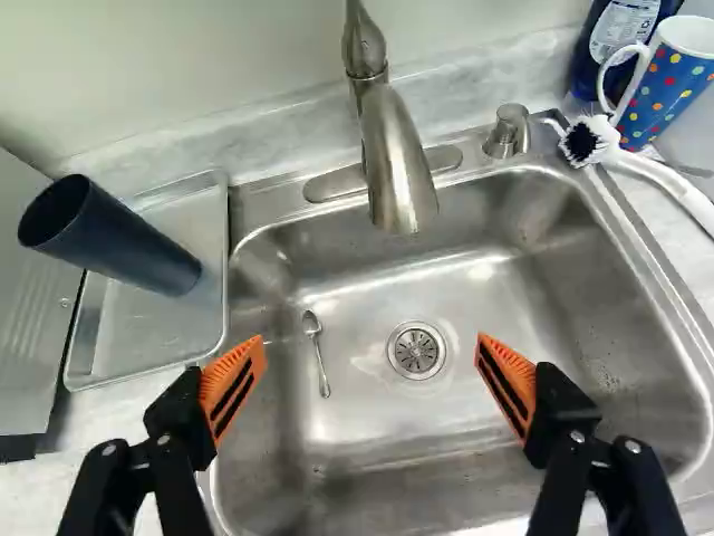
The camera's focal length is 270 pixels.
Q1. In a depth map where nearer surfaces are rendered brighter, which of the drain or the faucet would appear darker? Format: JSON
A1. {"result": "the drain"}

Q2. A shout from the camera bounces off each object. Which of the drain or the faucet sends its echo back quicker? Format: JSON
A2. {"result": "the faucet"}

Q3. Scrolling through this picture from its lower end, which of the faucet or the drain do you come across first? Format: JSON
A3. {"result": "the drain"}

